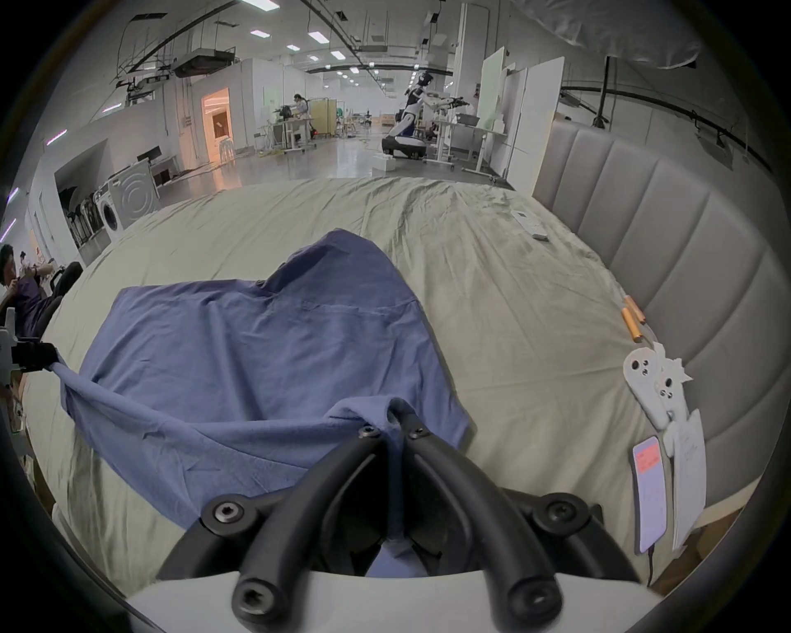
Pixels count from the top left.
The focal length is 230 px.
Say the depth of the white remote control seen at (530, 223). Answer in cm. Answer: 53.0 centimeters
